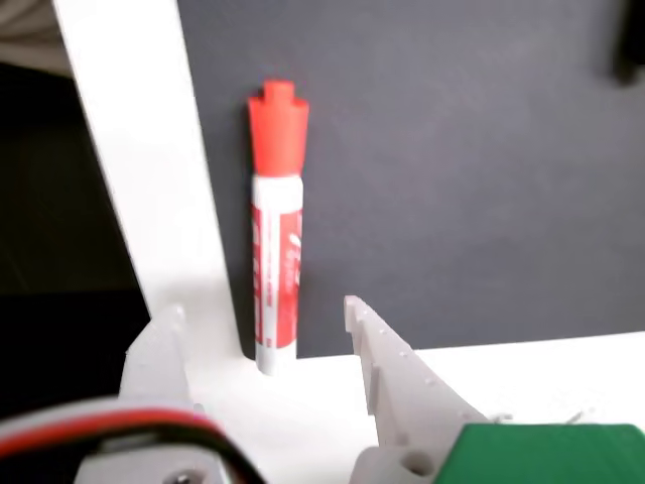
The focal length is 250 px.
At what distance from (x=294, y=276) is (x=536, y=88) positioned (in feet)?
0.396

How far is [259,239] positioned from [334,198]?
1.39 inches

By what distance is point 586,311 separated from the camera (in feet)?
0.515

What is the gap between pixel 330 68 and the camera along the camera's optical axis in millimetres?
83

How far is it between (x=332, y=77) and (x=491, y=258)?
0.383 ft

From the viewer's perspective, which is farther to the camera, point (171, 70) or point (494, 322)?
point (494, 322)

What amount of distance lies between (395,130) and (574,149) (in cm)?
8.3

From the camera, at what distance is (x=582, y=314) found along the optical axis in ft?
0.519

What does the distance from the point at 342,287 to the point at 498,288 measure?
0.090 metres

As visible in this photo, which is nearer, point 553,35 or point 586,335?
point 553,35

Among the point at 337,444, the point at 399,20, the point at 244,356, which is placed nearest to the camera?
the point at 399,20

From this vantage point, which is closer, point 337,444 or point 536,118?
point 536,118

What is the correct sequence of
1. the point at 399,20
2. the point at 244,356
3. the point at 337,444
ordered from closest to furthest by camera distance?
the point at 399,20
the point at 244,356
the point at 337,444

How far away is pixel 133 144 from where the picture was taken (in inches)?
3.48

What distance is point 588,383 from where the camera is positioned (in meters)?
0.201

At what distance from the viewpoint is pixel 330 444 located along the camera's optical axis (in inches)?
7.92

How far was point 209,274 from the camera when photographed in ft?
0.381

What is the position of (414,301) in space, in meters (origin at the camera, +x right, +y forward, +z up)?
(0.055, 0.138, -0.034)

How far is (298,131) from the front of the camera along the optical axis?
8.3 centimetres

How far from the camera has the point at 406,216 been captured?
0.368ft

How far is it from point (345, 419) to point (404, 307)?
11.2cm

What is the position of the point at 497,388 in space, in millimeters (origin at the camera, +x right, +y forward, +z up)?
(139, 189, -112)

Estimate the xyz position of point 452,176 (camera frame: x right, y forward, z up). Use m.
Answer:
(0.059, 0.106, 0.028)
